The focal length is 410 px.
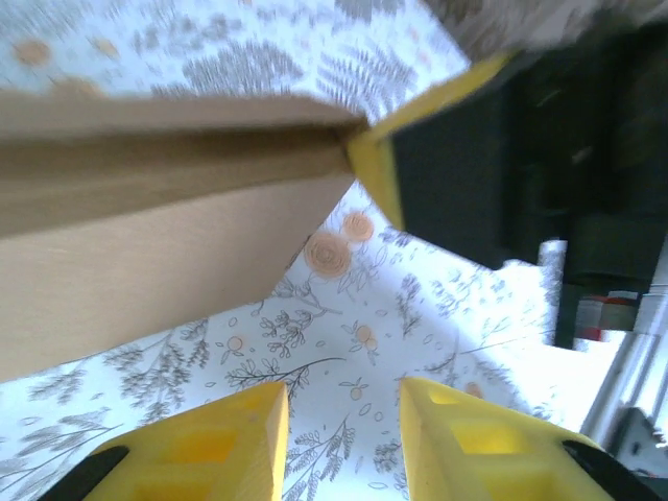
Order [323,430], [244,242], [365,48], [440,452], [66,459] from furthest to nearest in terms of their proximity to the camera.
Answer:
[365,48] > [323,430] > [66,459] > [244,242] > [440,452]

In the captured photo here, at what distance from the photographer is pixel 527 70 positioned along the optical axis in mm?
100

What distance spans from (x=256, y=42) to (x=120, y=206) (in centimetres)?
30.3

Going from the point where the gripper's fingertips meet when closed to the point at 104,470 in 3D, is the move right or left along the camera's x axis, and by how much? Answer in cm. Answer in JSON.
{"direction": "left", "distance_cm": 3.6}

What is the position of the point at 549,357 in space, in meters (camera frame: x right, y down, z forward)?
(0.198, 0.099, 0.377)

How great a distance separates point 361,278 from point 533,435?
0.252 m

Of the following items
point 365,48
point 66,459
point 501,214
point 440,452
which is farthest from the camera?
point 365,48

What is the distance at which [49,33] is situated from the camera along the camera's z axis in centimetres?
27.8

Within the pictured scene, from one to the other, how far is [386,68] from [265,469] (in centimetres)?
43.5

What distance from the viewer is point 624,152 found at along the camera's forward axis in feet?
0.269

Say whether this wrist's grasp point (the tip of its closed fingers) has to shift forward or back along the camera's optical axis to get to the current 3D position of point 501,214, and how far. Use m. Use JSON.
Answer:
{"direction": "forward", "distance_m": 0.023}

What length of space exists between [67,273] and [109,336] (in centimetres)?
8.8

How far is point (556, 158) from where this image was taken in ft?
0.343

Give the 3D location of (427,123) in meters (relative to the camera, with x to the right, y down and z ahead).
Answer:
(0.025, -0.036, 0.114)

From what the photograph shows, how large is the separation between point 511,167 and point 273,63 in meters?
0.309

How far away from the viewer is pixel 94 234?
115 mm

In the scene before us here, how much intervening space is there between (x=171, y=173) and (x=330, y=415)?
199 millimetres

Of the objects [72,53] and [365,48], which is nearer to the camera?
[72,53]

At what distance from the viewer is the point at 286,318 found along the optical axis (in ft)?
0.908

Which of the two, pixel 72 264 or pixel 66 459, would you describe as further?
pixel 66 459

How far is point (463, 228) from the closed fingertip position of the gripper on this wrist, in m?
0.065

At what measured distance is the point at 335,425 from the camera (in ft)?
0.866

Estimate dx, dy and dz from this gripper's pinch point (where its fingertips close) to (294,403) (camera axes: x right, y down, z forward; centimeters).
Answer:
(-2.9, 6.2, 16.4)

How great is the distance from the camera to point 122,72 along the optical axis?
0.955ft

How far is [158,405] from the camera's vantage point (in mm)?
224

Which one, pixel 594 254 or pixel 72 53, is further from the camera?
pixel 72 53

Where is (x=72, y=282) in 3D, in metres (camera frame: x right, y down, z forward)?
(-0.088, 0.010, 0.134)
